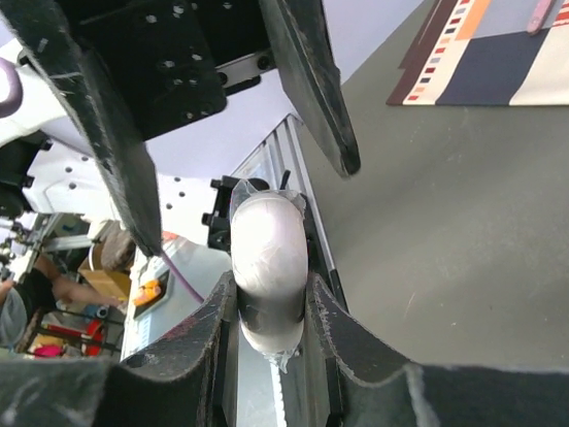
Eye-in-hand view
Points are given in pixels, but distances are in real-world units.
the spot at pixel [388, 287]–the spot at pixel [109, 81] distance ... 35 cm
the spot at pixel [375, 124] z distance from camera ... 55 cm
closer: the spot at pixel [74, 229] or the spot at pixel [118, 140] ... the spot at pixel [118, 140]
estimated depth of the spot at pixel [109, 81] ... 15 cm
